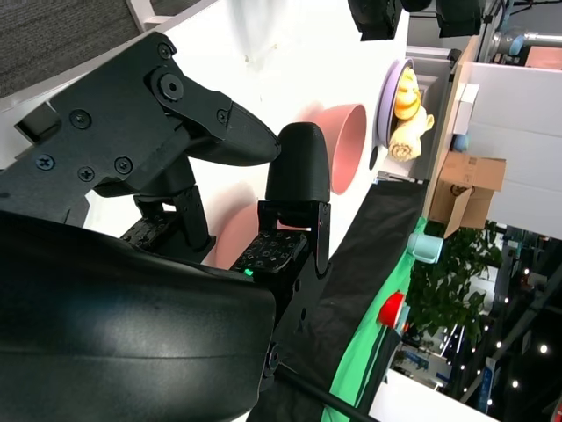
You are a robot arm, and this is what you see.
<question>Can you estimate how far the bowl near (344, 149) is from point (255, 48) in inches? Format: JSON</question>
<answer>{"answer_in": 8.6}</answer>
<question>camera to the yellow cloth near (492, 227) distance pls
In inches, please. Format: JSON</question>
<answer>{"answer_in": null}</answer>
